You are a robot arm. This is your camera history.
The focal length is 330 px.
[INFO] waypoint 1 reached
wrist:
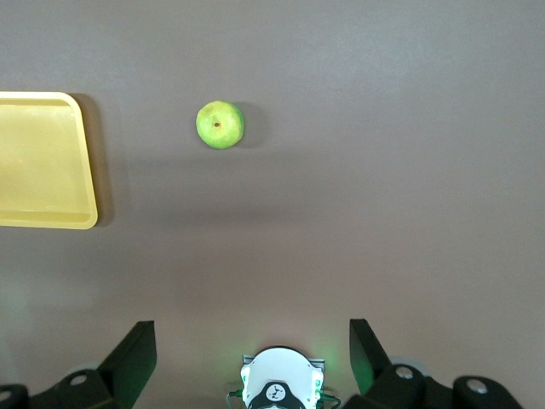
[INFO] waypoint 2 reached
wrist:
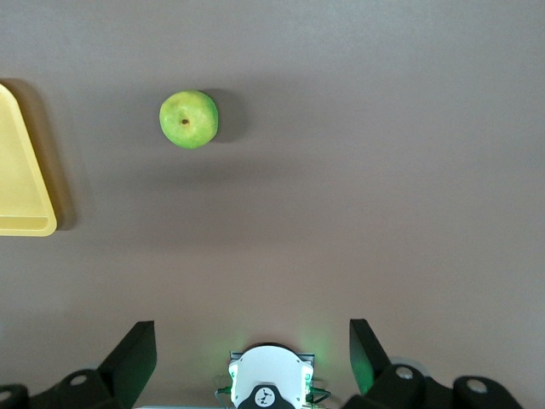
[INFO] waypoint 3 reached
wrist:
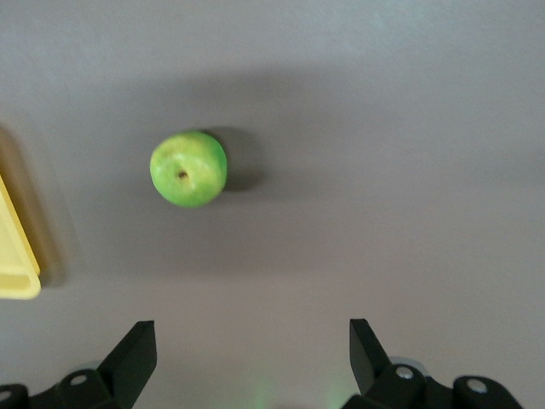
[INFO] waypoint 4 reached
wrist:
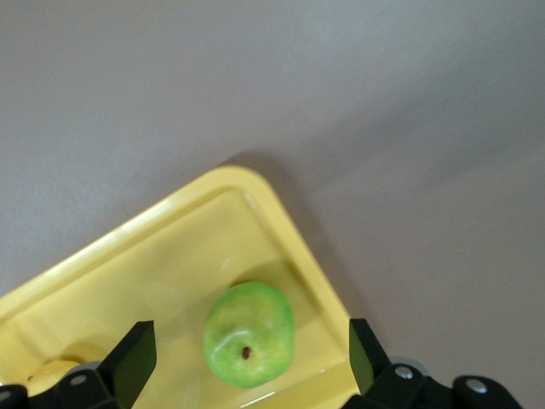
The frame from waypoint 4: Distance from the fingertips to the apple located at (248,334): 0.098 m.
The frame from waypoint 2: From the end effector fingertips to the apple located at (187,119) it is 0.344 m.
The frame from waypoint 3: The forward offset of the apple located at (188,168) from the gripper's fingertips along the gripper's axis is 0.179 m.
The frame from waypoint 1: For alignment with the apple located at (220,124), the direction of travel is left.
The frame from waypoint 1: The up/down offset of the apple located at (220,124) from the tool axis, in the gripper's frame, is 0.147 m up.
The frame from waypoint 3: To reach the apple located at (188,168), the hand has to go left.
